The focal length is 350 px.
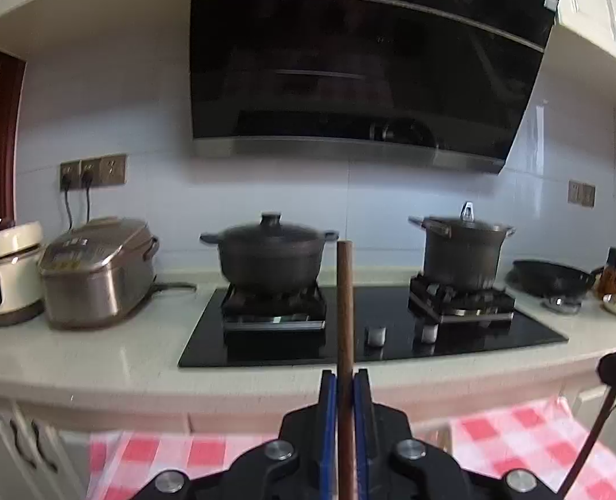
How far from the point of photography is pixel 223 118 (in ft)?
2.754

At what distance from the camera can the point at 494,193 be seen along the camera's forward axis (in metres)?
1.088

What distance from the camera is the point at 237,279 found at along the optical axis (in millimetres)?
706

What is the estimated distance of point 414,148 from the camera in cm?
92.7

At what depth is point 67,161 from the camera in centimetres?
93.5

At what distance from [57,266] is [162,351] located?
1.020 feet

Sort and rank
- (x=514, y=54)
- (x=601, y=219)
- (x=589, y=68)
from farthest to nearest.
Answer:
(x=601, y=219) > (x=589, y=68) > (x=514, y=54)

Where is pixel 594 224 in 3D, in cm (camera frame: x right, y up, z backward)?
(120.0, 15.5, -114.5)

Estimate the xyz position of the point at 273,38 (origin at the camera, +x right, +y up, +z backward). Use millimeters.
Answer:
(-91, 492, -715)

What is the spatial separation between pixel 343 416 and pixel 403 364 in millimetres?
491

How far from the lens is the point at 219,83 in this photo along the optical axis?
2.544 feet

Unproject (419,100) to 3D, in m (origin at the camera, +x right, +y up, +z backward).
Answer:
(0.277, 0.397, -0.833)

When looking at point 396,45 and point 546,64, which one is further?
point 546,64

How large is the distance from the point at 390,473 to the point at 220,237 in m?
0.674

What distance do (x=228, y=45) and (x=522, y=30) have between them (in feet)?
2.401

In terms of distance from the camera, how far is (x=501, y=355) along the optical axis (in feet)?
1.866

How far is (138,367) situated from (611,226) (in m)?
1.775

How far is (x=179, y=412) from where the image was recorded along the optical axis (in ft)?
1.535

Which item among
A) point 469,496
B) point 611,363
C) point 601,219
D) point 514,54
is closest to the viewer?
point 469,496

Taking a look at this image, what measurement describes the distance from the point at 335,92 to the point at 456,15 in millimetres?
366

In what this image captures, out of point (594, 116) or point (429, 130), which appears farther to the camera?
point (594, 116)

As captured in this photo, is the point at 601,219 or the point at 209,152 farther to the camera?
the point at 601,219

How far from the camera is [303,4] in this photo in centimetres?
66.3
